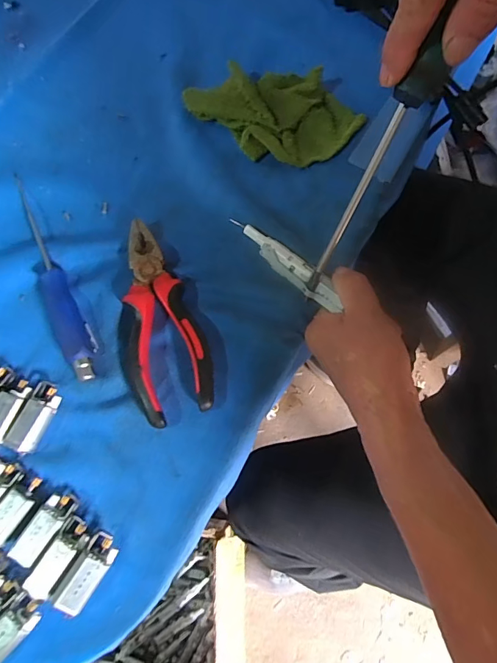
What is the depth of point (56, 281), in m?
0.324
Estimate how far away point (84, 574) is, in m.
0.264
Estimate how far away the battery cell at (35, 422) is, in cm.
30.1
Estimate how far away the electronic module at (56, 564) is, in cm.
27.3
